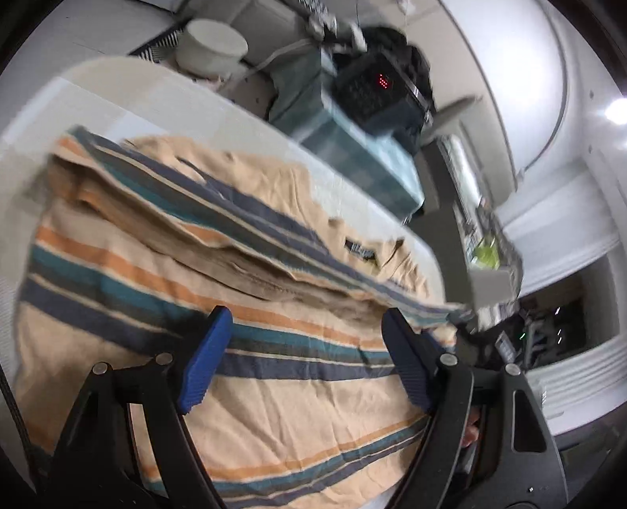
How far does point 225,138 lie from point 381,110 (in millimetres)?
637

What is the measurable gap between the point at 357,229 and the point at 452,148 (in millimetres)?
2471

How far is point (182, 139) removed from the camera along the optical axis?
0.155m

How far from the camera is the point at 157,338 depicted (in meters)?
0.099

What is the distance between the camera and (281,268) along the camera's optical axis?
0.159 metres

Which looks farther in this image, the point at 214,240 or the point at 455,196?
the point at 455,196

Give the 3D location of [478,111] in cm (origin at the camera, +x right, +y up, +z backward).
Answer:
(181.4, 153.7, -183.0)

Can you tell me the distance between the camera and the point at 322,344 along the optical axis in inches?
7.30

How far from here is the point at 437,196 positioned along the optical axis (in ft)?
6.224

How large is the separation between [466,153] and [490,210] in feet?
2.494

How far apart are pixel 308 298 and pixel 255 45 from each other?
1.305 m

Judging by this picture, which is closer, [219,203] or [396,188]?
[219,203]

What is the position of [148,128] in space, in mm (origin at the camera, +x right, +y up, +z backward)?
(-129, 98, -138)

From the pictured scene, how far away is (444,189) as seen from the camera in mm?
1866

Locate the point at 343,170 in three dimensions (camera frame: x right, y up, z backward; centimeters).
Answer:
(10.9, 29.9, -82.6)

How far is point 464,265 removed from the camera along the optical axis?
648 millimetres

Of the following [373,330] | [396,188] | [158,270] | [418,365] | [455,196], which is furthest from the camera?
[455,196]

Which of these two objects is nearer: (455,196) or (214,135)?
(214,135)

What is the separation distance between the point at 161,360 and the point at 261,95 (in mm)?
1353

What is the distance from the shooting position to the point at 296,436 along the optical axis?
0.132m

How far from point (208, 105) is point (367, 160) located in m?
0.677

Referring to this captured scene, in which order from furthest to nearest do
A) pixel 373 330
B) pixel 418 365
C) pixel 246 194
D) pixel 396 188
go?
pixel 396 188, pixel 373 330, pixel 246 194, pixel 418 365

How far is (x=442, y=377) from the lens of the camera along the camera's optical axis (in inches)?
2.68
